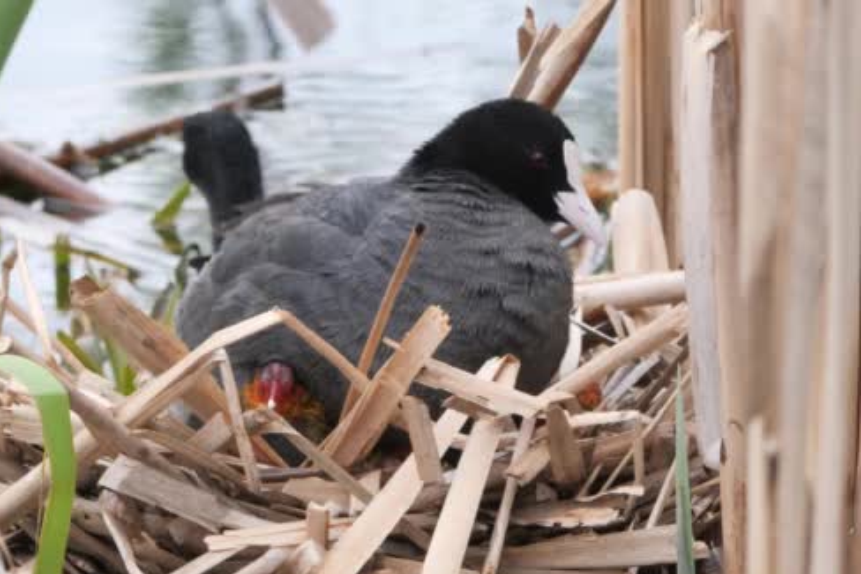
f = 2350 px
Q: Width across the dry reed stalk at pixel (708, 216), please. Measure in cm.
A: 2cm
Q: Which has the larger distance to the camera, the black bird at pixel (367, 237) or the cut straw piece at pixel (597, 550)?
A: the cut straw piece
B: the black bird
A: B
Q: How far is the dry reed stalk at pixel (708, 216) from where the picture was taken?
A: 104cm
B: 61cm
A: A
Q: Not the pixel distance, the real one: how far is the dry reed stalk at pixel (708, 216) from the black bird at pixel (367, 237)?
A: 24cm
B: 51cm
A: B
